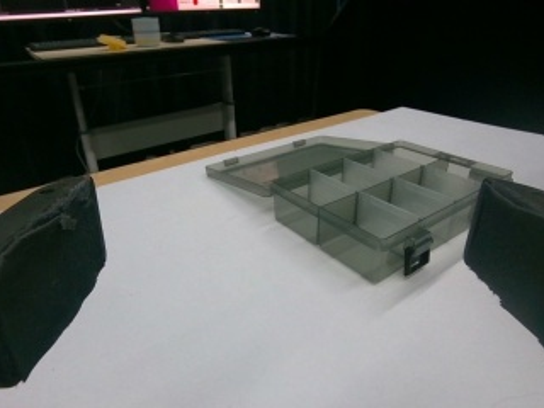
Q1. Need the closer of the box located at (373, 199) and the spot at (255, 63) to the camera.
A1. box located at (373, 199)

Q2. Tell me the distance from the viewpoint to the spot at (46, 381). Give it in centimeters.
A2. 20.5

Q3. Which object has the greater depth, the spot at (357, 303) or the spot at (51, 62)?
A3. spot at (51, 62)

